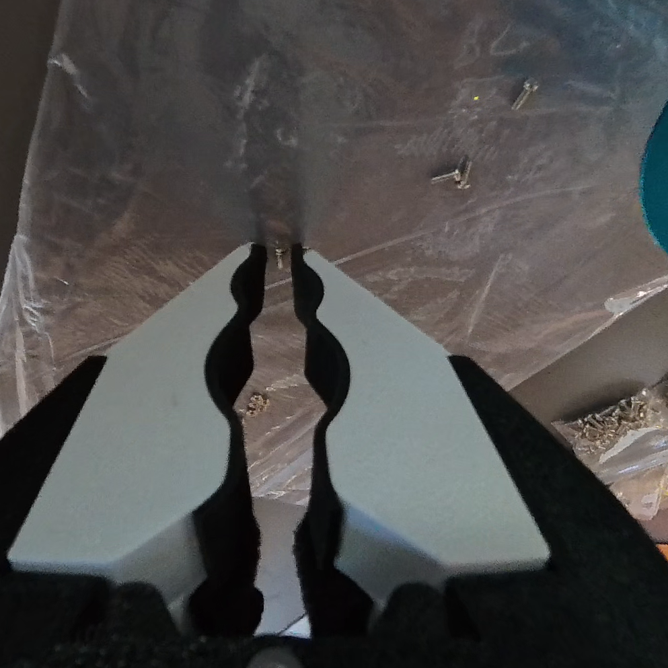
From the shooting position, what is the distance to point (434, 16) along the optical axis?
109 mm

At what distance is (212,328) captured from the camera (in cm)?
10.0

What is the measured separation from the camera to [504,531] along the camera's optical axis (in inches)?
2.76

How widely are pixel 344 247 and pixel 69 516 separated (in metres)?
0.105

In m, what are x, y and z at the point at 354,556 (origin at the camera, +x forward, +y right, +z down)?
(0.073, 0.002, 0.029)

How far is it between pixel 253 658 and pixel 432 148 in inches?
4.53

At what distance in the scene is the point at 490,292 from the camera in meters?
0.175

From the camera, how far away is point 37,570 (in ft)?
0.201

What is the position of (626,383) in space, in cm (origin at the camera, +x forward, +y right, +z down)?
(22.9, 11.5, 1.9)

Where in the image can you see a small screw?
(278, 255)

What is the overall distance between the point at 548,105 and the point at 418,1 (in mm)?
41

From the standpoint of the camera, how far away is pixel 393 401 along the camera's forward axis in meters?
0.088

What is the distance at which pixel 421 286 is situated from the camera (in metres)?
0.170

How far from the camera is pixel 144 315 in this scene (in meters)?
0.163

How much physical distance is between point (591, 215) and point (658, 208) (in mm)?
47
